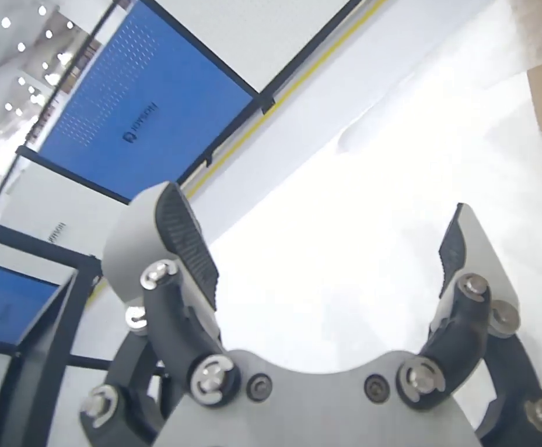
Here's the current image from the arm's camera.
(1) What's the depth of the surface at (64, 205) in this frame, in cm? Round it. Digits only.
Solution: 245
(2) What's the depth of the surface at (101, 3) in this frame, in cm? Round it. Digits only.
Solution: 353
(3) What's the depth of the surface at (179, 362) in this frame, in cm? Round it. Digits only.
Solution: 7
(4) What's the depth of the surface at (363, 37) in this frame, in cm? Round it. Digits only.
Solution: 160
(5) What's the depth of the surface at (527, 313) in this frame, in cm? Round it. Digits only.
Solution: 13
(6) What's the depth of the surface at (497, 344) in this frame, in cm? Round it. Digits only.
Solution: 8
